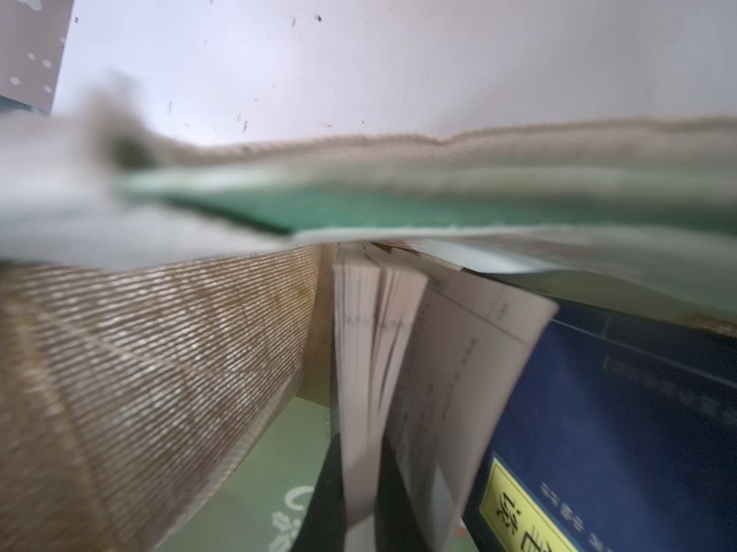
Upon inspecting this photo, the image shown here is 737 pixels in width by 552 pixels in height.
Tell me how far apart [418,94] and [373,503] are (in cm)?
25.8

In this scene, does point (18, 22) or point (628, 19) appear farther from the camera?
point (18, 22)

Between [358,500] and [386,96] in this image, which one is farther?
[386,96]

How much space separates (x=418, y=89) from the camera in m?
0.248

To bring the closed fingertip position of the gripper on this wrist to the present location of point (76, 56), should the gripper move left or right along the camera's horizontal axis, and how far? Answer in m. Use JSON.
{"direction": "left", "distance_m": 0.346}

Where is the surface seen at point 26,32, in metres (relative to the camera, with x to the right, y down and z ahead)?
(-0.423, -0.281, 0.365)

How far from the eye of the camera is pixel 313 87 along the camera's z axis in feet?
0.893

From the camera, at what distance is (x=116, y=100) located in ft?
1.114

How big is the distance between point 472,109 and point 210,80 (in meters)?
0.253

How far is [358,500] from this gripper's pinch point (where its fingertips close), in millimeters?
24

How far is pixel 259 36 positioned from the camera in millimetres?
284

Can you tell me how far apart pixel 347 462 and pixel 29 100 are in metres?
0.603

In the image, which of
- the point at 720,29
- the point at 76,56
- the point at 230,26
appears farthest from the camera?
the point at 76,56

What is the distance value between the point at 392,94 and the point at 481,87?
6.8 centimetres

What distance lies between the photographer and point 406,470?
99mm

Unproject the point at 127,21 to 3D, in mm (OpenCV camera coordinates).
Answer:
(-265, -261, 328)

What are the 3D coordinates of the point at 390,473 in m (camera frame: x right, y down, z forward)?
(0.005, 0.045, 0.076)

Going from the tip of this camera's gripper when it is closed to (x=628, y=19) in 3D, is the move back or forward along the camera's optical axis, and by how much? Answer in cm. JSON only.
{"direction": "forward", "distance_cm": 11.4}

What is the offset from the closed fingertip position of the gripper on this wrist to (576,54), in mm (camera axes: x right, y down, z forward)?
(147, -193, 122)

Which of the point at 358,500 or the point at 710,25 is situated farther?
the point at 710,25

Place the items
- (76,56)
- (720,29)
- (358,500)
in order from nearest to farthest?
(358,500), (720,29), (76,56)

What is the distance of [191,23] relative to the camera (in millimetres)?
305

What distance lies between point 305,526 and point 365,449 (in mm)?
18

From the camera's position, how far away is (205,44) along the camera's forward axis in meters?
0.301

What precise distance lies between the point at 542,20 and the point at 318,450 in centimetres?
32.8

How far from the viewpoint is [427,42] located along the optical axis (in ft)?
0.802

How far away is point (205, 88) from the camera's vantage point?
0.304 m
